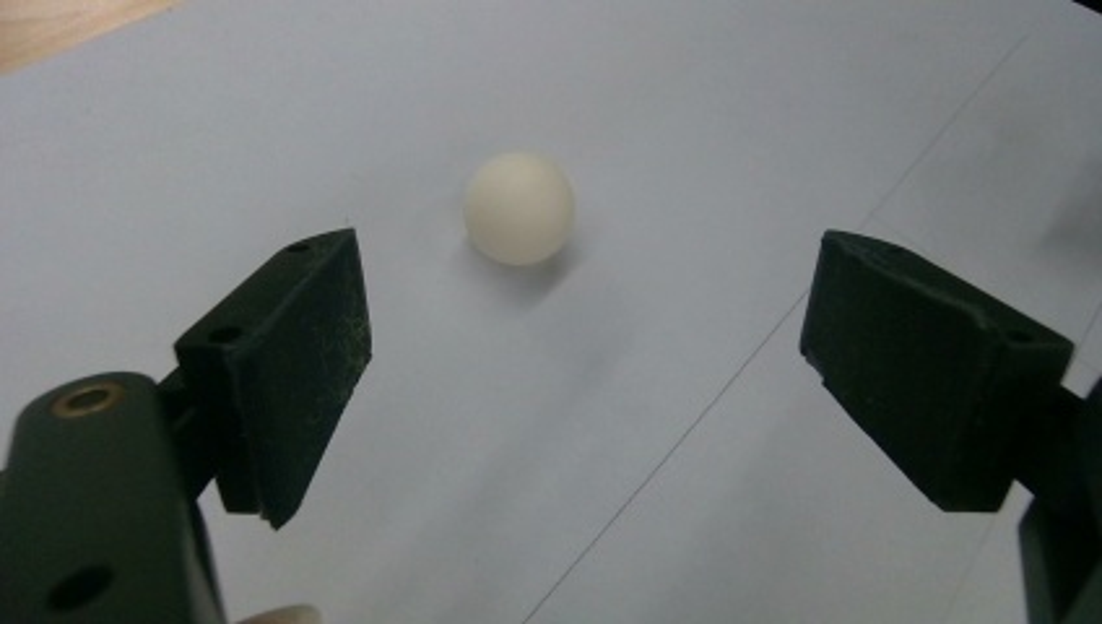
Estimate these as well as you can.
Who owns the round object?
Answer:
Can't tell from the photo.
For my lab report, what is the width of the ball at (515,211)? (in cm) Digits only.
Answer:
3.8
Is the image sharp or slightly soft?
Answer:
Slightly soft and grainy.
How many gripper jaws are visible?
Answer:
There are two gripper jaws visible.
